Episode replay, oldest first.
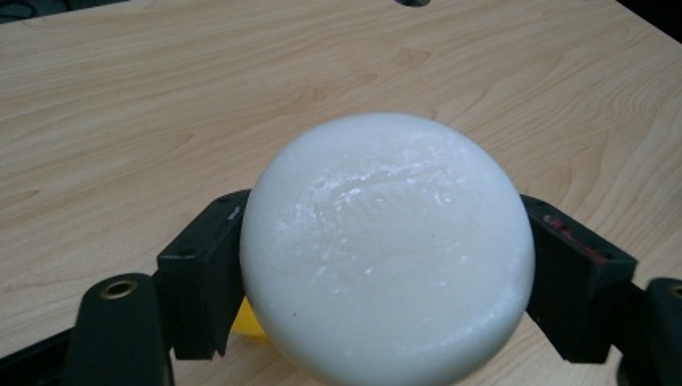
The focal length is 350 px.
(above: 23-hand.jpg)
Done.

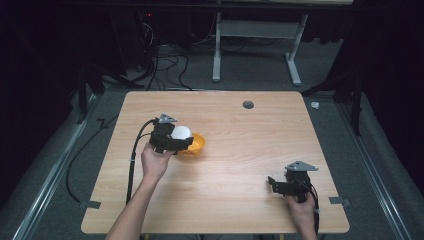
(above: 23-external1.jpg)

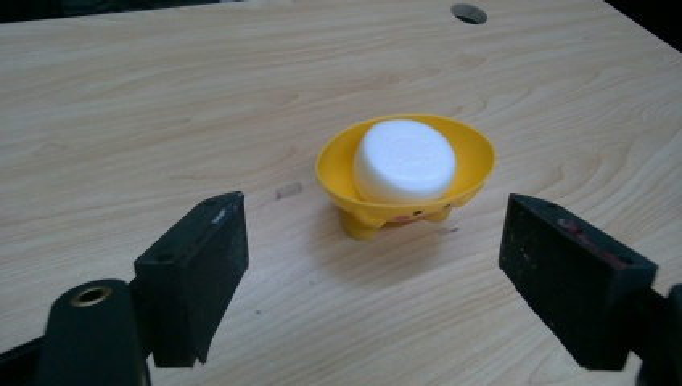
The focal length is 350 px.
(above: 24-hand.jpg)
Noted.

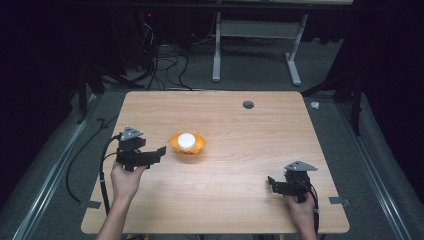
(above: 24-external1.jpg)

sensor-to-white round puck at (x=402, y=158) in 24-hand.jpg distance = 21.9cm
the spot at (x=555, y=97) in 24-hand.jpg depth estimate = 38.2cm
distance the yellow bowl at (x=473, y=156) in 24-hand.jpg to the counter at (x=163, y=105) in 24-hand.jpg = 26.1cm
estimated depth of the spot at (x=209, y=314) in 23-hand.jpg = 6.9cm
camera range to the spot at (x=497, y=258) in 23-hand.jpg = 7.3cm
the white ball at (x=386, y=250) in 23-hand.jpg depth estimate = 7.2cm
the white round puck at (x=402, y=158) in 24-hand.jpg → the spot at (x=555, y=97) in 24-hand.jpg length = 27.0cm
